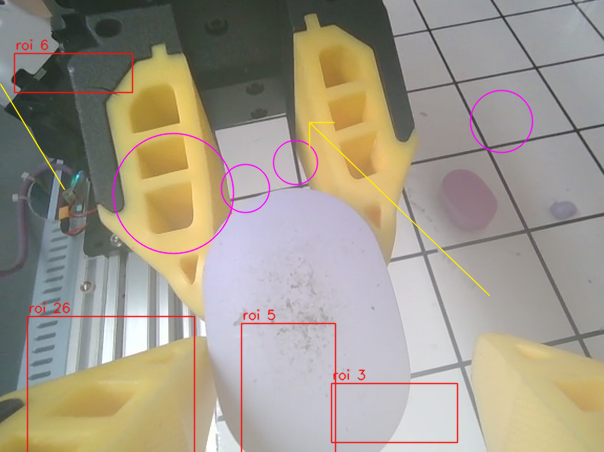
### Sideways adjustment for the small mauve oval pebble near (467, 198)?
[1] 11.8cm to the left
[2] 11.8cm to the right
[2] 11.8cm to the right

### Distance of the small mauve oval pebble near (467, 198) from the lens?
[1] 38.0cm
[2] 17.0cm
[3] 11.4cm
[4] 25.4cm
[1] 38.0cm

